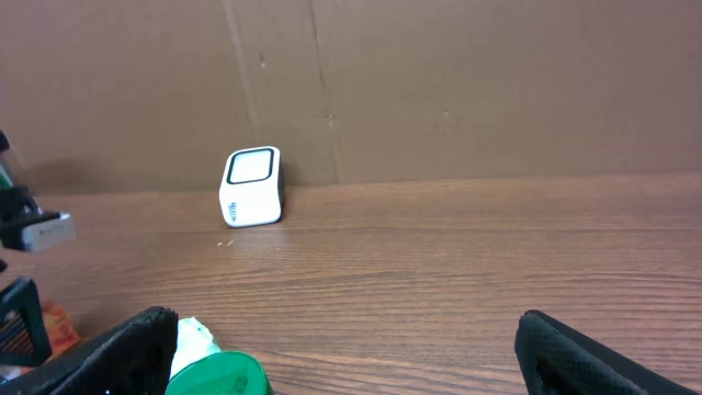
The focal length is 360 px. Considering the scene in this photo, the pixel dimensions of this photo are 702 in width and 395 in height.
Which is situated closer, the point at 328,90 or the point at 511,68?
the point at 511,68

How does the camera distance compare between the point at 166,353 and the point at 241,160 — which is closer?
the point at 166,353

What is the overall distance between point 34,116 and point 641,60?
3.672 feet

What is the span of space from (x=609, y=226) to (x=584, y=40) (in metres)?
0.26

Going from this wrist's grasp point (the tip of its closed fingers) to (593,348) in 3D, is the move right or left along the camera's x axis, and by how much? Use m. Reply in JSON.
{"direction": "right", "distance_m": 0.049}

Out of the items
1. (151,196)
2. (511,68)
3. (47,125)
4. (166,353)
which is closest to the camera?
(166,353)

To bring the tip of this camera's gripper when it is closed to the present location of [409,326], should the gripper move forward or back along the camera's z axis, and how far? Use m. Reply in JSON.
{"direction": "forward", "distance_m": 0.236}

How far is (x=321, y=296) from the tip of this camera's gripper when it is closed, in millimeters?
298

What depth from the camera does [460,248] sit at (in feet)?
1.41

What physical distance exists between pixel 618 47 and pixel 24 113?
111.2 cm

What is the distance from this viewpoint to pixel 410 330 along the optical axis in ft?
1.07

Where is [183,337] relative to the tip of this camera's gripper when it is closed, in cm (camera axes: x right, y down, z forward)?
(-14.5, 9.0, 21.7)

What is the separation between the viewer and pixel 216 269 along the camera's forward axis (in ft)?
1.50

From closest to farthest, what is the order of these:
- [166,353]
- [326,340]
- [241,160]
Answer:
1. [166,353]
2. [326,340]
3. [241,160]

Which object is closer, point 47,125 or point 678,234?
point 678,234

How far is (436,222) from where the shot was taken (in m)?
0.49

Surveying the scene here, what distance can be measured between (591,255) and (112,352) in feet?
1.47

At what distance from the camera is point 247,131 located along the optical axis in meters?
0.66

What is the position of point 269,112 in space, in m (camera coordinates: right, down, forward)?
(-0.139, -0.148, 0.631)

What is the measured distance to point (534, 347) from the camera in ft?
0.28

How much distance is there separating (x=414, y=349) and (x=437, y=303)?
0.06 m

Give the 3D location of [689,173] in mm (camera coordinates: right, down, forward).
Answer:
(504, -33, 521)

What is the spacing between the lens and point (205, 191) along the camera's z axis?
70.9 cm

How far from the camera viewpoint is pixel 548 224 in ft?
1.48

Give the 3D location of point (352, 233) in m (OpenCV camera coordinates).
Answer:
(0.007, 0.051, 0.492)

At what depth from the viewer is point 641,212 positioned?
44.9 centimetres

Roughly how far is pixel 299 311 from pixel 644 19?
1.855 feet
